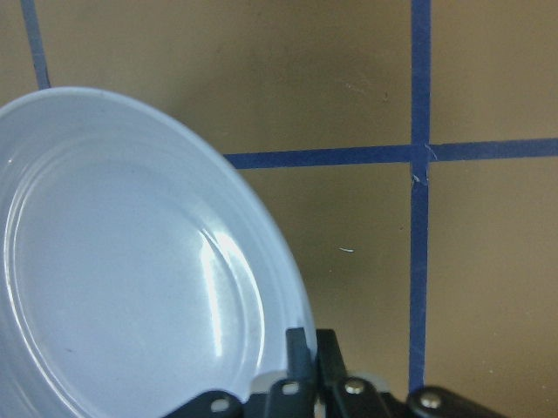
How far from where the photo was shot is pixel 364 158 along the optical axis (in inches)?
9.39

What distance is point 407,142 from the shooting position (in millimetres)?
231

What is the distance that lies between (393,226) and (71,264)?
0.579 ft

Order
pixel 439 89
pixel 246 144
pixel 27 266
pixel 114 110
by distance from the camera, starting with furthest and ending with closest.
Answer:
pixel 246 144 > pixel 439 89 > pixel 27 266 > pixel 114 110

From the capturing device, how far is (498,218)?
23.1 cm

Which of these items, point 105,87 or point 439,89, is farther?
point 105,87

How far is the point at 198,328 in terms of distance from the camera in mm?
189

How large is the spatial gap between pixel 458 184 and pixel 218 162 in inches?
5.58

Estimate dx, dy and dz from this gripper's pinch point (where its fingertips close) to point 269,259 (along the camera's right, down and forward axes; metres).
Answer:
(-0.016, -0.036, 0.012)

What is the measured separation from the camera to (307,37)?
227 millimetres

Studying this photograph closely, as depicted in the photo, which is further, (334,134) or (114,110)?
(334,134)

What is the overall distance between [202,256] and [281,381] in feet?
0.266

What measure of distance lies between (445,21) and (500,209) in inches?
4.23

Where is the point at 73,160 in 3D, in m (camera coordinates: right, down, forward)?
(-0.092, -0.022, 0.180)

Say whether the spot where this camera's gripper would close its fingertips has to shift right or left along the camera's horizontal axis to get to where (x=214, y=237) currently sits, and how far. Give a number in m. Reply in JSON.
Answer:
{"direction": "left", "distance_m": 0.041}

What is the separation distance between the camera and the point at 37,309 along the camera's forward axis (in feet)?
0.660

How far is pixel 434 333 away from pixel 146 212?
191mm

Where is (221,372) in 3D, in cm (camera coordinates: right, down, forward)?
(-2.8, 7.6, 18.8)

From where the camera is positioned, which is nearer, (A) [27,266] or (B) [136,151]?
(B) [136,151]

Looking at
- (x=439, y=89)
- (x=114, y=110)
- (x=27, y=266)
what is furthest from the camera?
(x=439, y=89)

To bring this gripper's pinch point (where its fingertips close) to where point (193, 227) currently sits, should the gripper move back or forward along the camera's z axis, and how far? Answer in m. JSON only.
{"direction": "forward", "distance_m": 0.021}

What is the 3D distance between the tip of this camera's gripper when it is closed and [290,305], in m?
0.021

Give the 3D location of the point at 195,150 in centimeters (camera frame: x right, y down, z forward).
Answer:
(-3.6, -2.5, 17.1)

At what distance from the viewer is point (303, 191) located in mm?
251

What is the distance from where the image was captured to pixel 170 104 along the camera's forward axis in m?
0.254

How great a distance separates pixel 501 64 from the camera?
0.211 m

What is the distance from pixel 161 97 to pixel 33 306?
0.456 ft
